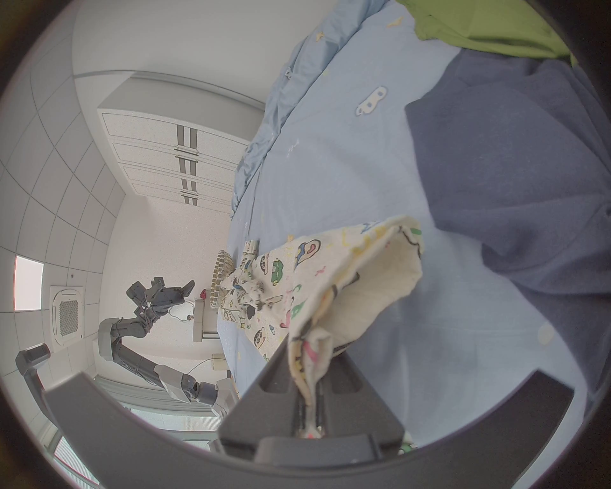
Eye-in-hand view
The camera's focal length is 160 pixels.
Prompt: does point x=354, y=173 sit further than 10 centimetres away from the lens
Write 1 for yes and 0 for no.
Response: 1

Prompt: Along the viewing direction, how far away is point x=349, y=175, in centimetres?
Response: Approximately 17.3 centimetres.

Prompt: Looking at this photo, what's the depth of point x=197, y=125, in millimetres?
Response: Approximately 961 millimetres.

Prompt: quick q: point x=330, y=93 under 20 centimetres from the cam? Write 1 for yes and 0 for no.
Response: 0

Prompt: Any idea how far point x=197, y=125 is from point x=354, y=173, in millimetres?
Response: Approximately 1466 millimetres.

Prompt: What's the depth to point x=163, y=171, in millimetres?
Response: Approximately 1390 millimetres.

